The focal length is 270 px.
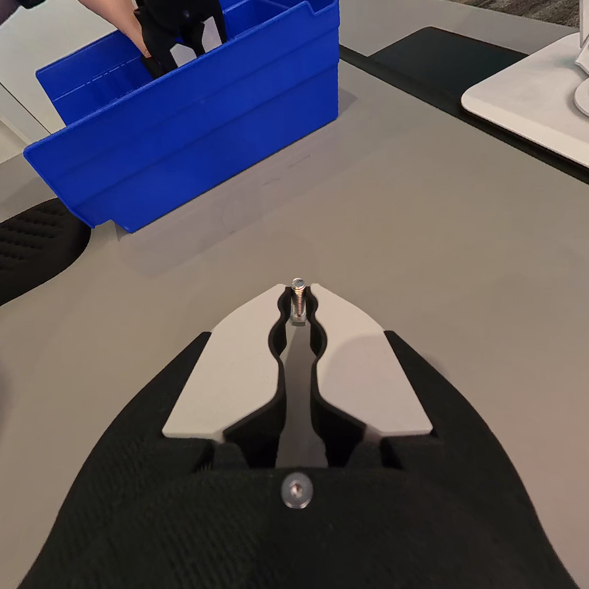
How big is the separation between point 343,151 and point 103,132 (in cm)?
20.8

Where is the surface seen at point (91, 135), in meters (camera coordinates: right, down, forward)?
(-0.155, -0.121, 0.215)

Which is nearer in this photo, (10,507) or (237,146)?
(10,507)

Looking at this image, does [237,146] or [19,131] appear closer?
[237,146]

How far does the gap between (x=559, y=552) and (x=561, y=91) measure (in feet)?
1.126

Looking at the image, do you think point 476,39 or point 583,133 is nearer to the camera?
point 583,133

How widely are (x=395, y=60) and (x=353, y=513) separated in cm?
46.2

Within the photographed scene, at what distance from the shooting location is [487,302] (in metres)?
0.167

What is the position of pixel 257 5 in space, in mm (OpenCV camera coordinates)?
(-45, -360, 351)

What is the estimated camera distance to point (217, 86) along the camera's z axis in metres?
0.230

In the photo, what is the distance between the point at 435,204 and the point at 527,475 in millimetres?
183

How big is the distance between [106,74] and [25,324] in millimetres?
307

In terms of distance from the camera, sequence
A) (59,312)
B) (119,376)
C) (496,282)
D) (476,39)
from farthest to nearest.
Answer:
(476,39) > (59,312) > (119,376) > (496,282)

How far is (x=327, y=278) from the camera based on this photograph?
207mm

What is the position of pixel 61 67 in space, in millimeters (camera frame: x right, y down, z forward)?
(-265, -258, 325)

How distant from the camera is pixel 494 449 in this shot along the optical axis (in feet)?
0.191

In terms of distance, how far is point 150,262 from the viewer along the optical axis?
267mm

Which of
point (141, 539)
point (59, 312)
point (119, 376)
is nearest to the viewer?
point (141, 539)

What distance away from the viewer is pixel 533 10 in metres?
1.757

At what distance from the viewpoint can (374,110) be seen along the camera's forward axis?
30.3cm

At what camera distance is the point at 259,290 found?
21.7 cm

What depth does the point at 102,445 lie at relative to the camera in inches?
2.43

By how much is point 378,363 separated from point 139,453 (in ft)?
0.215
